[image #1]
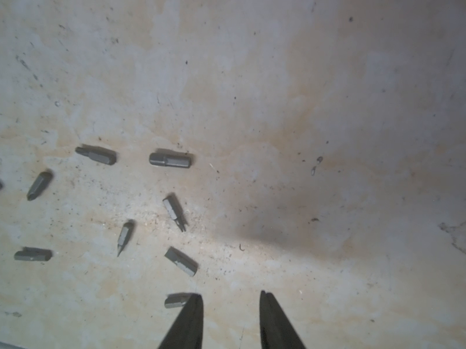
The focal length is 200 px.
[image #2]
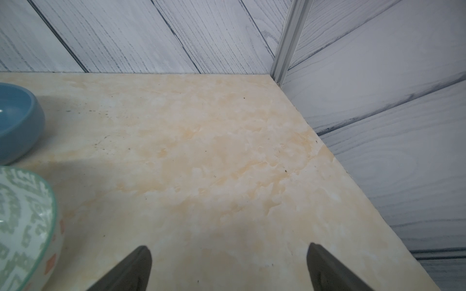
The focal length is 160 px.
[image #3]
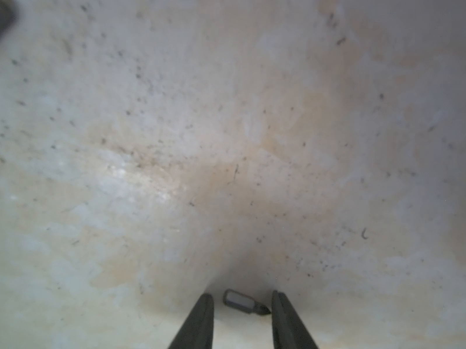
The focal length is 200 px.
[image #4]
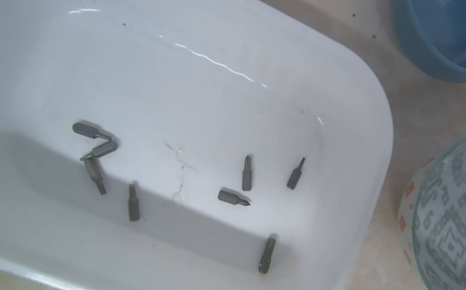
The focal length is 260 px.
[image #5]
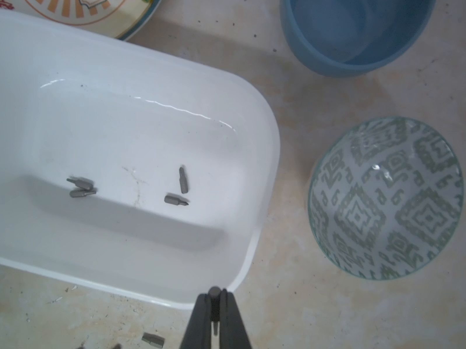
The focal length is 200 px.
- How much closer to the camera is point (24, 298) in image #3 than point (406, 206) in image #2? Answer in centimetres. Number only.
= 15
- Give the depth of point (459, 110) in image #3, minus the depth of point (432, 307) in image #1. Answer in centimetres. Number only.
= -7
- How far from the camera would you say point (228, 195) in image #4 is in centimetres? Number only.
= 19
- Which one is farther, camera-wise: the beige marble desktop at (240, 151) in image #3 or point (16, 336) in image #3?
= point (16, 336) in image #3
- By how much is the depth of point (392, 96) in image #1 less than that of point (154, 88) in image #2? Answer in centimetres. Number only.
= 20
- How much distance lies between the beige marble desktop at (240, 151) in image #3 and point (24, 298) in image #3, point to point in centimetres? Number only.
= 11
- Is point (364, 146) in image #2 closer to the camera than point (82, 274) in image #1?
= No.
